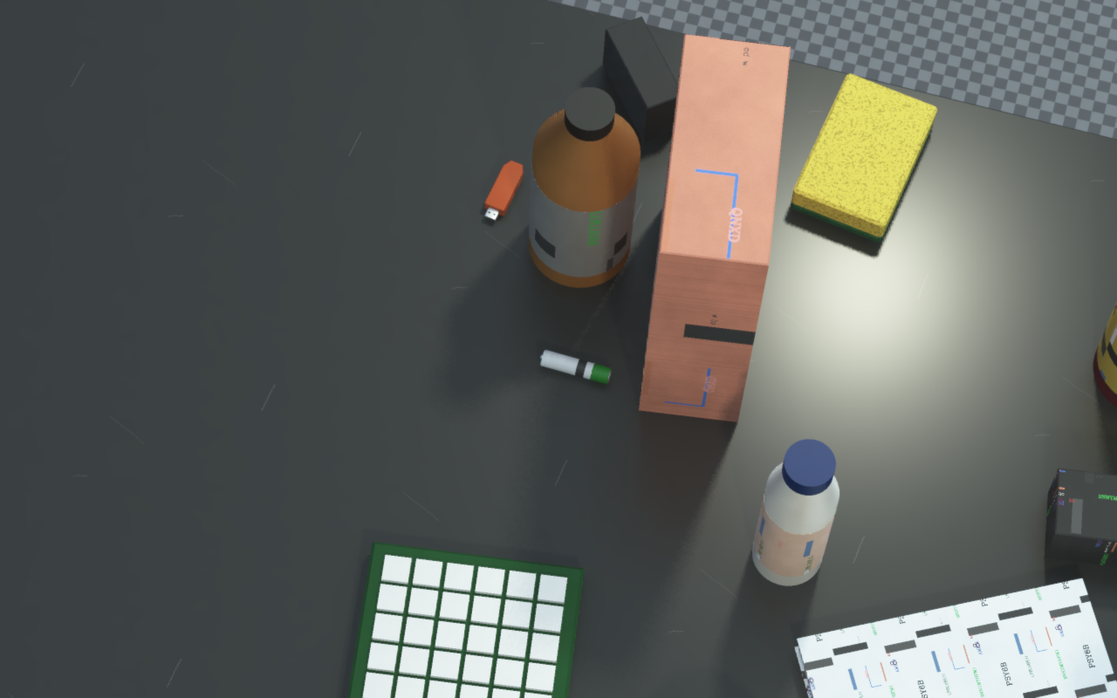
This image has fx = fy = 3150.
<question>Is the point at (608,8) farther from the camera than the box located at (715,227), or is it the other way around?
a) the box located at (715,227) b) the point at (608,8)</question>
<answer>b</answer>
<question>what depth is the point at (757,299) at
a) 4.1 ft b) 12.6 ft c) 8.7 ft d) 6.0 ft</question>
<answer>d</answer>
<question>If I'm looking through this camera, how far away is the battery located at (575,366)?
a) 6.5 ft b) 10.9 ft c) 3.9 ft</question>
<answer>a</answer>
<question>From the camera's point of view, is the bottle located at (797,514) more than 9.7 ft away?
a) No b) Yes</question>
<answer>a</answer>
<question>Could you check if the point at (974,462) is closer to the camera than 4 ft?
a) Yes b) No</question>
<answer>b</answer>
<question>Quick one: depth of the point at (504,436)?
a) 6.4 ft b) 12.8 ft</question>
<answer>a</answer>
